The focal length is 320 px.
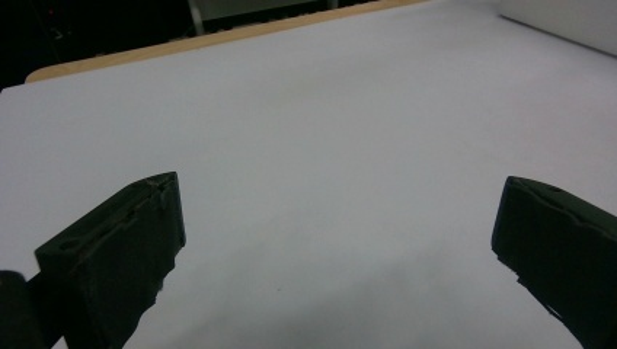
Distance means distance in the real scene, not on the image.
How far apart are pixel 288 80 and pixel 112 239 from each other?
276 millimetres

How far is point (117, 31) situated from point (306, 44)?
1628mm

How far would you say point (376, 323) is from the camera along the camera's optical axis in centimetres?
14.6

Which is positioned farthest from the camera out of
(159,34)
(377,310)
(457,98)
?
(159,34)

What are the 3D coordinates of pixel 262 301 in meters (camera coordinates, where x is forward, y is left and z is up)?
(0.155, 0.023, -0.062)

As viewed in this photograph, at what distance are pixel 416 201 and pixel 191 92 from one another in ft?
0.755

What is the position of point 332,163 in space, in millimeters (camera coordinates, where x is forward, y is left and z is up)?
(226, -17, 8)

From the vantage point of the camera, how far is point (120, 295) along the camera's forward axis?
0.208 feet

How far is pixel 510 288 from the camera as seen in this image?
0.156 m

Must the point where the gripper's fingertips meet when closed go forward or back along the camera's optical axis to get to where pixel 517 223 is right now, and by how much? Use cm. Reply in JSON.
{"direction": "back", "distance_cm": 3.2}

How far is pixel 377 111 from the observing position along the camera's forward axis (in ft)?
0.889

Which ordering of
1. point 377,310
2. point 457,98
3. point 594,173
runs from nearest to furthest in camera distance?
point 377,310
point 594,173
point 457,98

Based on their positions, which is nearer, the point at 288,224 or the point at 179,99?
the point at 288,224

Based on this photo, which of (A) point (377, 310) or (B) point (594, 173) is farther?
(B) point (594, 173)

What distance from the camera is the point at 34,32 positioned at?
3.470ft

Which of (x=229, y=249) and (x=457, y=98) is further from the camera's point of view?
(x=457, y=98)

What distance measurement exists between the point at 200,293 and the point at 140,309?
96mm

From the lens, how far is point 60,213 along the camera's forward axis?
0.653 ft

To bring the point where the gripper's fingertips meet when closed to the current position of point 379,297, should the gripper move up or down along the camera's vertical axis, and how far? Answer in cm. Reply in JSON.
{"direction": "down", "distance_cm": 5.3}

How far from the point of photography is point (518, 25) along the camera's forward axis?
40.3cm

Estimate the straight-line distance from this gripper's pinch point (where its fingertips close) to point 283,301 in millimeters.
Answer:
72

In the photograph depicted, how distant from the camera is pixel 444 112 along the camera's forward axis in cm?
26.7

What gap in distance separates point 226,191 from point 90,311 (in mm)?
154

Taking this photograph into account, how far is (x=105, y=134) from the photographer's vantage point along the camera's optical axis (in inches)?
10.16

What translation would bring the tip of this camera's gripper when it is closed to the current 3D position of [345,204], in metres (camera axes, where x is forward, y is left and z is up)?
(0.085, -0.014, -0.011)

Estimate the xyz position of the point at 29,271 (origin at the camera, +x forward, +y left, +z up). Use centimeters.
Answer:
(17.0, 15.1, -5.2)

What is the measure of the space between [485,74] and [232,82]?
0.253 metres
